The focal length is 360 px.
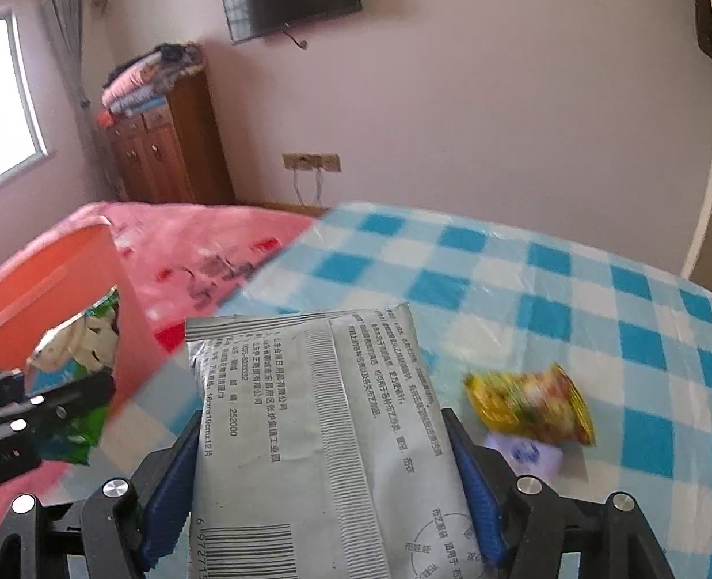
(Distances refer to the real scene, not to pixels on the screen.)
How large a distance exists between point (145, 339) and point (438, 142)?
1357 millimetres

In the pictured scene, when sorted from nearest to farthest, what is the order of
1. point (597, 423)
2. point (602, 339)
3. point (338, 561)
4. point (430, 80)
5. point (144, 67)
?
1. point (338, 561)
2. point (597, 423)
3. point (602, 339)
4. point (430, 80)
5. point (144, 67)

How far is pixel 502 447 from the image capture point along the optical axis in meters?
0.19

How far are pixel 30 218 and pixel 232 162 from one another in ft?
5.31

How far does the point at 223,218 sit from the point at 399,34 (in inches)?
40.84

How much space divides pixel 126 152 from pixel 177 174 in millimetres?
606

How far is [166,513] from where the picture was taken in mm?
62

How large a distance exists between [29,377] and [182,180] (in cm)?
203.9

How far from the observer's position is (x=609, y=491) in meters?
0.17

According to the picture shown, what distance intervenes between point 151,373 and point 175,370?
0.178ft

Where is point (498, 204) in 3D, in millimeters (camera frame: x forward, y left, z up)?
(1385, -602, 366)

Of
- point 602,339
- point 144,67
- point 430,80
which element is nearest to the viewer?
point 602,339

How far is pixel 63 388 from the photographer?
0.404 ft

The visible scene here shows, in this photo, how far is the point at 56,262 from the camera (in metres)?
0.33

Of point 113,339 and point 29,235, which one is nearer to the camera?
point 113,339

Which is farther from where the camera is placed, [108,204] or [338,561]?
[108,204]

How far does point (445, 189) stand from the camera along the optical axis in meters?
1.48

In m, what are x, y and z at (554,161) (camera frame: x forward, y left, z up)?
(1.149, -0.765, 0.504)

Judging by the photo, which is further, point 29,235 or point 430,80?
point 29,235

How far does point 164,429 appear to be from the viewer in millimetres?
248

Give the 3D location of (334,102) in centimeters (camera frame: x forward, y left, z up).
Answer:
(147.9, 8.5, 86.5)

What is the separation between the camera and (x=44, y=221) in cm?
183.8

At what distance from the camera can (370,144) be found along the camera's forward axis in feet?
5.01
